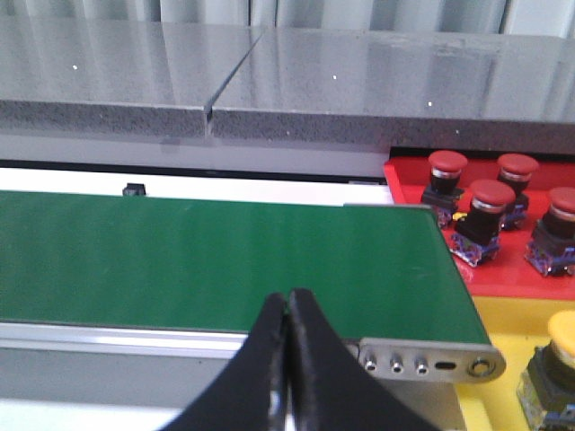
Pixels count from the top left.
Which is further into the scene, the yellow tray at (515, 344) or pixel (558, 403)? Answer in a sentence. Of the yellow tray at (515, 344) and pixel (558, 403), the one farther from the camera is the yellow tray at (515, 344).
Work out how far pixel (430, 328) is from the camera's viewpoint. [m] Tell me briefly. The distance between the lens and pixel (430, 328) is 0.262 m.
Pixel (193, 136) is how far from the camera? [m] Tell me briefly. Pixel (193, 136) appears at a camera distance of 0.536 m.
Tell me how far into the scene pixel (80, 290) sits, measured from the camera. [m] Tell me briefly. In camera coordinates, pixel (80, 290) has a depth of 0.286 m.
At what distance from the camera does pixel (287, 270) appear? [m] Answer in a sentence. Judging by eye, pixel (287, 270) is 0.306 m from the camera.
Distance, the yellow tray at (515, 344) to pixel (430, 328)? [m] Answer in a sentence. The real-world distance between the yellow tray at (515, 344) and pixel (430, 328) is approximately 0.126 m.
